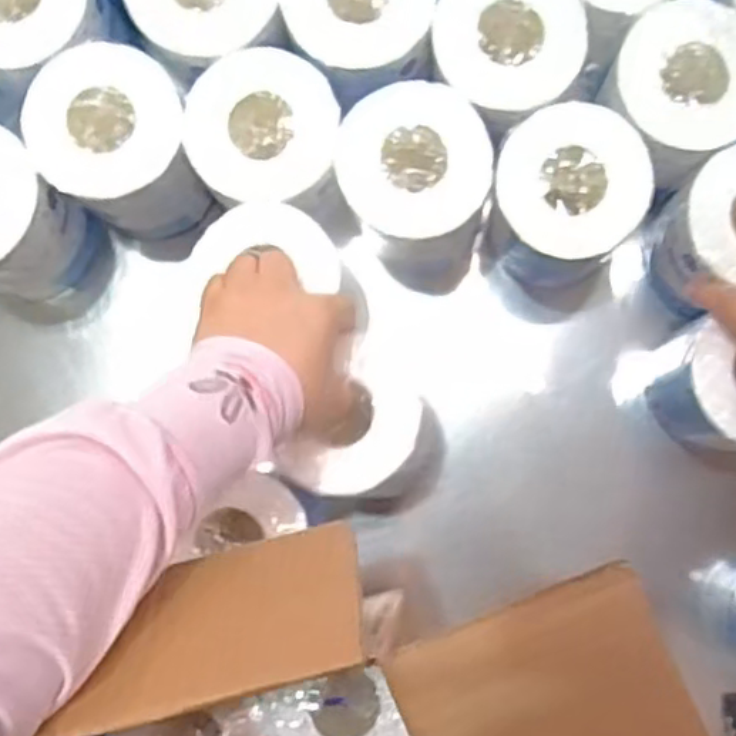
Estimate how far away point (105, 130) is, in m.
0.549
